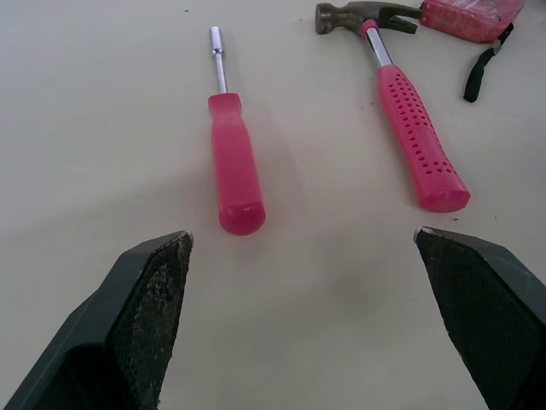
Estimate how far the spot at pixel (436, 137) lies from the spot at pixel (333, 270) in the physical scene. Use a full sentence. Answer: Between the spot at pixel (333, 270) and the spot at pixel (436, 137), the distance is 8.6 cm.
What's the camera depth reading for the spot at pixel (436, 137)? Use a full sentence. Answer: Looking through the camera, the spot at pixel (436, 137) is about 16.2 cm away.
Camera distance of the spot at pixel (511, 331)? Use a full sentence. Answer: The spot at pixel (511, 331) appears at a camera distance of 6.2 cm.
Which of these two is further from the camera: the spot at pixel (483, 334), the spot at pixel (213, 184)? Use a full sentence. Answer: Out of the spot at pixel (483, 334) and the spot at pixel (213, 184), the one further from the camera is the spot at pixel (213, 184).
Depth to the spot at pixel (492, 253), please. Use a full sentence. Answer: The camera is separated from the spot at pixel (492, 253) by 7.3 cm.
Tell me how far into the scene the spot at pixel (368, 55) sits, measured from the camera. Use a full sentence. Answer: From the viewpoint of this photo, the spot at pixel (368, 55) is 21.1 cm away.
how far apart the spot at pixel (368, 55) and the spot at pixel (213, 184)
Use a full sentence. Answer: Measured point to point, the spot at pixel (368, 55) and the spot at pixel (213, 184) are 13.5 cm apart.
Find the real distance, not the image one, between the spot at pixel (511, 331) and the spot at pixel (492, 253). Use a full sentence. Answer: In the real scene, the spot at pixel (511, 331) and the spot at pixel (492, 253) are separated by 1.7 cm, point to point.
